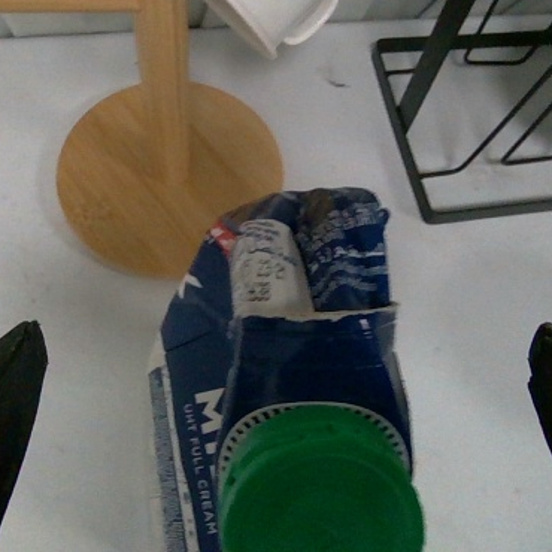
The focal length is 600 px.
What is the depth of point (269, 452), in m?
0.084
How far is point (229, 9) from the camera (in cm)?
23.4
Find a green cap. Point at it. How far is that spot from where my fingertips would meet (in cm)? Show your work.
Where the fingertips would meet: pixel (274, 328), depth: about 10.2 cm
Green cap: pixel (317, 481), depth: about 8.3 cm
Forward = object depth - fingertip depth = 8.3 - 10.2 = -1.9 cm
Right of the fingertips: about 0.4 cm
Down from the fingertips: about 1.7 cm
Total distance = sqrt(forward^2 + right^2 + down^2) = sqrt((-1.9)^2 + 0.4^2 + 1.7^2) = 2.6 cm
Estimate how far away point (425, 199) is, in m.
0.339
